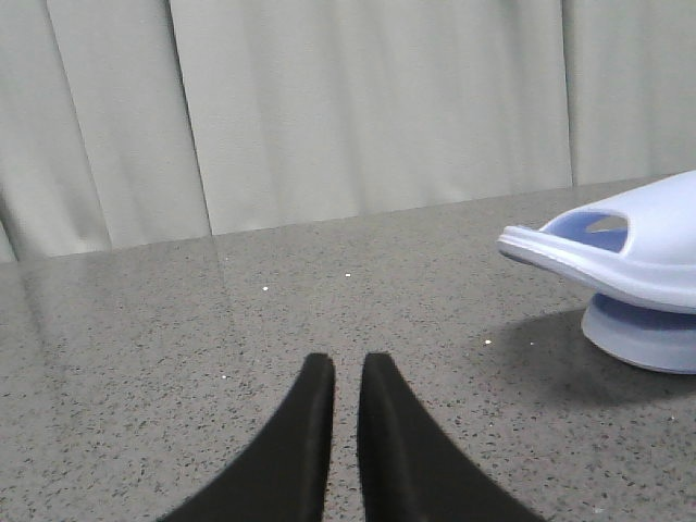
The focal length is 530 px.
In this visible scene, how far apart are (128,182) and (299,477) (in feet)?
2.029

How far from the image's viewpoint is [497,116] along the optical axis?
2.027ft

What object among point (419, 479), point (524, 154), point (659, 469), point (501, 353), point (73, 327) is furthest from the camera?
point (524, 154)

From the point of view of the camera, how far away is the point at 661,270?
0.230 m

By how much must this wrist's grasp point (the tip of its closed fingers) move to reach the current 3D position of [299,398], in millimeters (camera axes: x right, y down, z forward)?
(-8, -6, -25)

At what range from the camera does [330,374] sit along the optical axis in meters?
0.101

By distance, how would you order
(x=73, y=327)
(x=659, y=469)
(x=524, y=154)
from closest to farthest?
(x=659, y=469) → (x=73, y=327) → (x=524, y=154)

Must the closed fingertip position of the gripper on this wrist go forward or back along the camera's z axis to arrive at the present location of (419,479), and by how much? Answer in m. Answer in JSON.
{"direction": "back", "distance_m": 0.046}

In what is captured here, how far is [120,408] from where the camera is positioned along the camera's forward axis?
0.319 metres

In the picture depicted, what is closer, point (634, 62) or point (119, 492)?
point (119, 492)

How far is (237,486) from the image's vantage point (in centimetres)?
6.7

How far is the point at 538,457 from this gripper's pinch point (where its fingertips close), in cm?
15.9

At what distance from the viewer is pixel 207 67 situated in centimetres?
59.0

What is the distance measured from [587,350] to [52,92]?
0.590 m

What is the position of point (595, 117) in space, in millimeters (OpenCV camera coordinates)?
(280, -138, 615)

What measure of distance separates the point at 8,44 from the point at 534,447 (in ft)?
2.096

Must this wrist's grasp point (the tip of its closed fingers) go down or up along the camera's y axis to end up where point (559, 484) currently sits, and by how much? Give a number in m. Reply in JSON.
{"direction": "down", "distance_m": 0.067}

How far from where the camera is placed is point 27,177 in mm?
623

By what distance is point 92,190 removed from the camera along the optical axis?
632 mm

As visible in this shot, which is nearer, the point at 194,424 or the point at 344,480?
the point at 344,480

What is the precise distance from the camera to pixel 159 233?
0.648m

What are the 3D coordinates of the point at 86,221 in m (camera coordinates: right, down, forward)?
(-0.313, -0.021, 0.644)

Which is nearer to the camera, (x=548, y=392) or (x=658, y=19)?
(x=548, y=392)

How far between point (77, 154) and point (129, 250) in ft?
0.403

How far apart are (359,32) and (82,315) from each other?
401mm

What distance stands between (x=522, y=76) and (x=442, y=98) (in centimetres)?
9.1

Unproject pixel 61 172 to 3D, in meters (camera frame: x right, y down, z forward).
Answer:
(-0.332, -0.077, 0.625)
